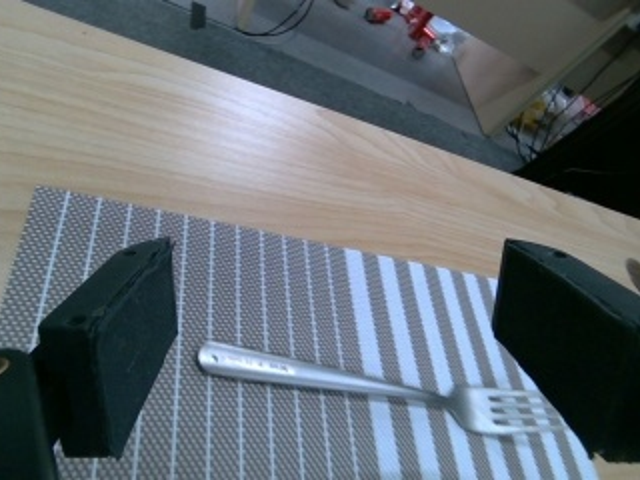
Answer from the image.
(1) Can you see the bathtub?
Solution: no
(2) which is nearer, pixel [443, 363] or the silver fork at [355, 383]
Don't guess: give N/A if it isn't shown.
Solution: silver fork at [355, 383]
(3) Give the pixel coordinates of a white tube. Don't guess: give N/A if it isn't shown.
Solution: N/A
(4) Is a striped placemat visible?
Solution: yes
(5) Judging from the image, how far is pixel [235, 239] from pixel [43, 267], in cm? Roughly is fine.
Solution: 8
